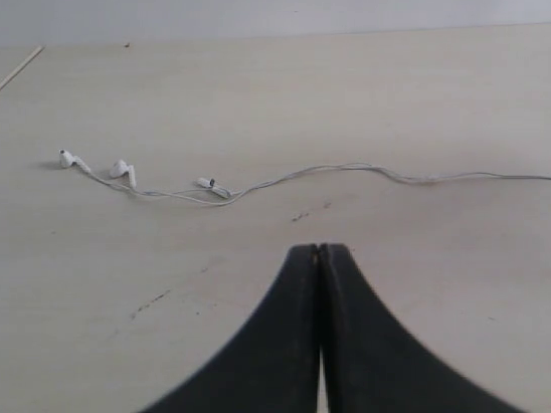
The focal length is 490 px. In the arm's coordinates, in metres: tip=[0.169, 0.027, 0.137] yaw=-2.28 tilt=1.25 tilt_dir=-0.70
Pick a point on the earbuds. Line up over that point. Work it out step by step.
Earbuds: at (123, 168)
Going straight down, the gripper lands: below the picture
Offset right in the picture ≈ -0.180 m
Offset up in the picture ≈ 0.267 m
Picture right, in the arm's axes = (cos(yaw), sin(yaw)) = (cos(-2.28), sin(-2.28)) = (-0.651, -0.759)
Picture up, in the arm's axes = (-sin(yaw), cos(yaw)) = (0.759, -0.651)
Move = offset right × picture right + offset up × picture up = -0.180 × (-0.651, -0.759) + 0.267 × (0.759, -0.651) = (0.320, -0.037) m
Target = tip + move = (0.169, 0.027) + (0.320, -0.037) = (0.489, -0.010) m
Distance to move = √(0.320² + (-0.037)²) = 0.322 m
Lined up to begin with (within 0.02 m)? 0.322 ≥ 0.02, so no
